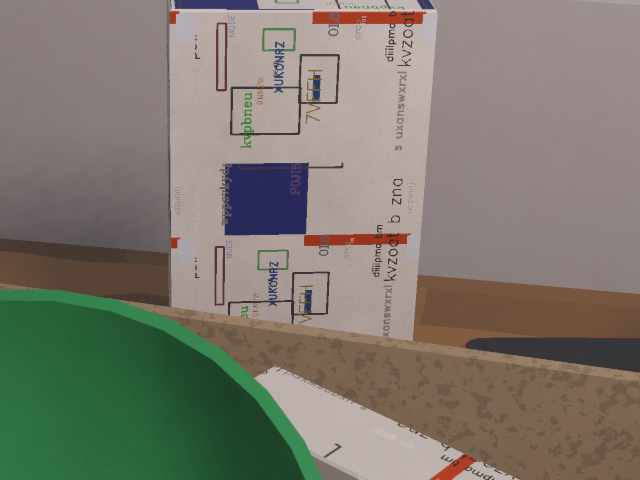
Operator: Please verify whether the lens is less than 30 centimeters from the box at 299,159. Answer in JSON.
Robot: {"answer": false}
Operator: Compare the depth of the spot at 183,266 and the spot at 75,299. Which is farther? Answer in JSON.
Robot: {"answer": "spot at 183,266"}
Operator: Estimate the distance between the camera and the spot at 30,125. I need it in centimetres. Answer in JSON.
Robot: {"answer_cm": 77.6}
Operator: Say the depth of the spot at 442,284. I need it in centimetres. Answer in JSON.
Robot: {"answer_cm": 65.5}
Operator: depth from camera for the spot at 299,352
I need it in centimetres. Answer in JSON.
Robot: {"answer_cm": 46.2}
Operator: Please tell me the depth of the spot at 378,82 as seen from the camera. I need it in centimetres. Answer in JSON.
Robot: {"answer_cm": 46.5}
